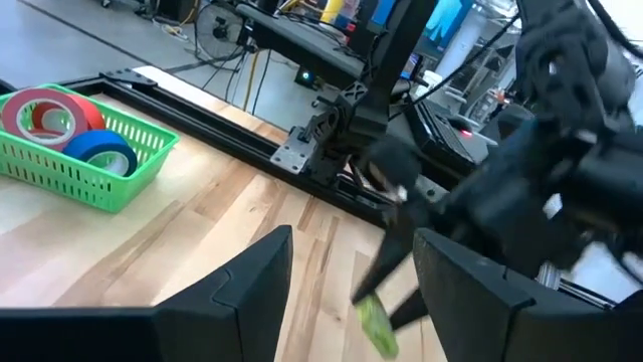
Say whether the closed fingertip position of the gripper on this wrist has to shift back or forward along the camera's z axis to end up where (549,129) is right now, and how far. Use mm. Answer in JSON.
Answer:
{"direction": "forward", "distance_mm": 121}

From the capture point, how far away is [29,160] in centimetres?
29.3

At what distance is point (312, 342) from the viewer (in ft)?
0.998

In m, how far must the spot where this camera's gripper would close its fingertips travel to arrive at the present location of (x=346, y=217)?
0.392

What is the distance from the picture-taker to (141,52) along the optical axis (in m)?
2.985

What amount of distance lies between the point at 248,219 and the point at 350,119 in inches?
7.38

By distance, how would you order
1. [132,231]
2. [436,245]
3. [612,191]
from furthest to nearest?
[132,231] → [612,191] → [436,245]

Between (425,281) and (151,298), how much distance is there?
0.261 m

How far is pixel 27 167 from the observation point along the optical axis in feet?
0.980

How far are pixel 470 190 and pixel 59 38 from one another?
3.454 m

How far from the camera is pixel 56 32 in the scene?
2659 millimetres

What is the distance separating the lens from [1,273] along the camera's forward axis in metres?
0.244

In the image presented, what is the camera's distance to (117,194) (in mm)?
307

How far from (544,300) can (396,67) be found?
0.411m

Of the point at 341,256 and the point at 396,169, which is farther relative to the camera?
the point at 341,256

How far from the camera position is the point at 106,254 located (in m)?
0.289

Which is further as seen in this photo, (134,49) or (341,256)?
(134,49)

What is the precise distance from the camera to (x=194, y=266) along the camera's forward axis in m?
0.317

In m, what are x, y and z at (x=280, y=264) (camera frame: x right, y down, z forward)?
(-0.012, 0.022, 0.088)

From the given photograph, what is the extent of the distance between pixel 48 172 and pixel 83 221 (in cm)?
5.5

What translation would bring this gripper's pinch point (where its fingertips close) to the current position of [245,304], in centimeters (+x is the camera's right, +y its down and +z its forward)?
(-2.5, 0.4, -4.6)

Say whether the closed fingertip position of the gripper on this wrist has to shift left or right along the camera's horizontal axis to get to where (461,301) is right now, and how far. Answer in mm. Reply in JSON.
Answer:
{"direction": "right", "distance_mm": 22}

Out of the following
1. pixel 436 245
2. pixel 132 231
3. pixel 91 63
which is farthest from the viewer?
pixel 91 63

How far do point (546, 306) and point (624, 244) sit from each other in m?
0.203

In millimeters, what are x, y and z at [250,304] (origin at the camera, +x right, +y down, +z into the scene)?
(-15, 24, 66)

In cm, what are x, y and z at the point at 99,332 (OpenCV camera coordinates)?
(-2.5, 1.6, 3.6)
